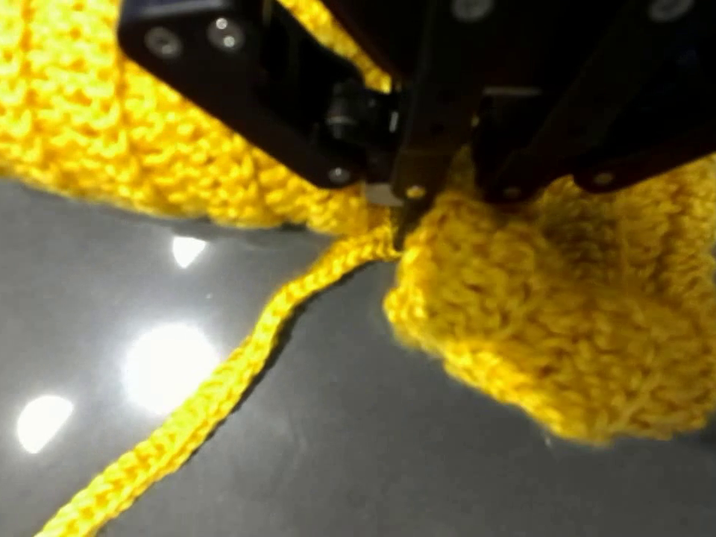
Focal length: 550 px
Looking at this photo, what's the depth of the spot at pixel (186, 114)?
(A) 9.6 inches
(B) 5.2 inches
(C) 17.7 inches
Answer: B
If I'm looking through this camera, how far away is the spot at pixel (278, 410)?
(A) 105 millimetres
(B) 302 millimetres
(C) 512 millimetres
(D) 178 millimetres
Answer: D
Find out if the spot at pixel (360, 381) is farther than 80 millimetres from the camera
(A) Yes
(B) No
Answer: A
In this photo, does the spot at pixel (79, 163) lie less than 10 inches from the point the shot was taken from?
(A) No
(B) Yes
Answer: B
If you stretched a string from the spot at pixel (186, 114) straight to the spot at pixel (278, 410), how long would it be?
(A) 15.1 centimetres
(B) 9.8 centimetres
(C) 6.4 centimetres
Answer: B
